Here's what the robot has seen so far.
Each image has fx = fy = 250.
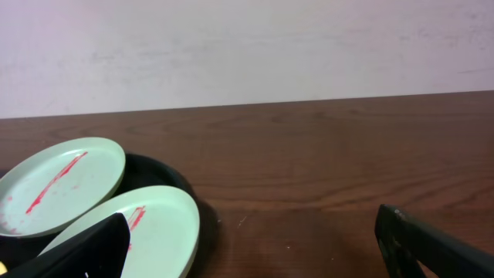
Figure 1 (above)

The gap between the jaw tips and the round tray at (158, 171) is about 13 in.
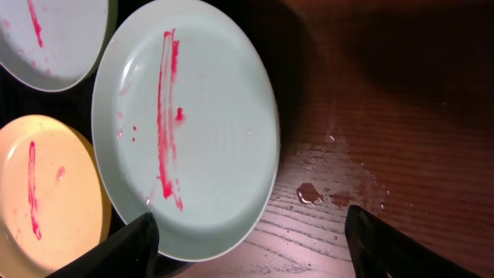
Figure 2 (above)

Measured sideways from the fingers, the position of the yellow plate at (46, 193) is 9 in to the left.
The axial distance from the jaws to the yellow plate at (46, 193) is 6 in.
